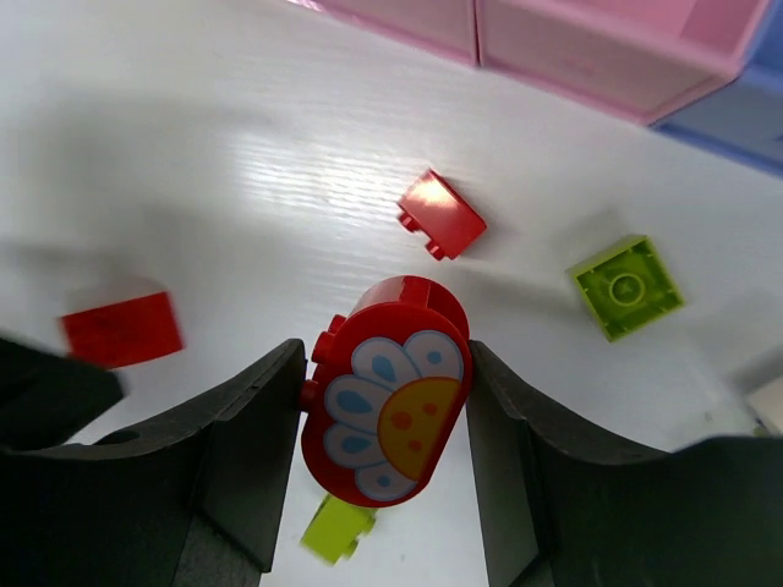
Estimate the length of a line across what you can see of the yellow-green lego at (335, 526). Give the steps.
Actual size ≈ 2.2 cm
Opposite edges: (316, 514), (358, 540)
Size in pixels = √((358 - 316)² + (540 - 514)²) = 49 px
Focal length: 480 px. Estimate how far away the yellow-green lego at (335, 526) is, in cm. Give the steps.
Depth = focal length · actual size / size in pixels = 480 · 2.2 / 49 = 21.6 cm
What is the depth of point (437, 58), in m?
0.21
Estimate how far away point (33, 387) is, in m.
0.17
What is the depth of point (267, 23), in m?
0.22
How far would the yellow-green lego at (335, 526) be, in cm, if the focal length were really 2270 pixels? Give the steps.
Depth = focal length · actual size / size in pixels = 2270 · 2.2 / 49 = 101.9 cm
